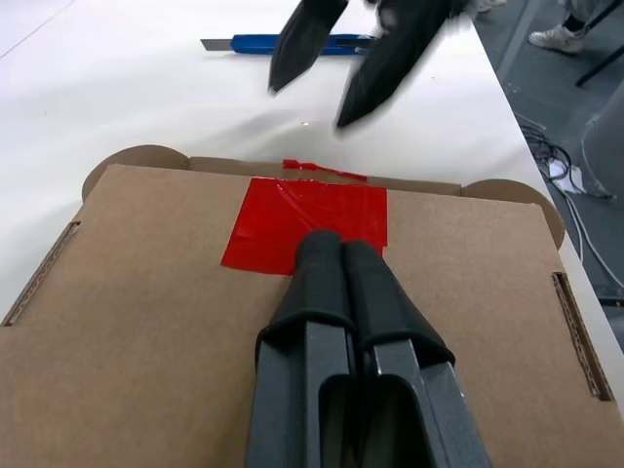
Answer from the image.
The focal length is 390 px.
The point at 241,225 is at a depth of 120 mm.
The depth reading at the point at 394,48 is 156 mm.
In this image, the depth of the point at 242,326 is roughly 96 mm.
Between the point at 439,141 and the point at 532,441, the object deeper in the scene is the point at 439,141.
